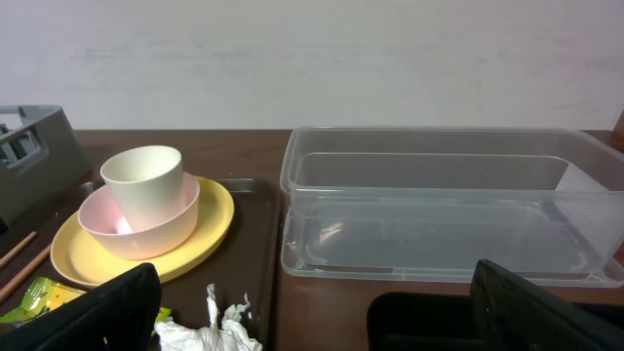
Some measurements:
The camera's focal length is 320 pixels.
The point at (21, 217) and the point at (452, 94): which one is nearer to the camera?
The point at (21, 217).
Looking at this photo, what's the depth of the point at (382, 279) (cm)? Don't use digits.
Twenty-nine centimetres.
Which lies at a shorter distance from the camera: the point at (251, 23) or the point at (367, 318)?
The point at (367, 318).
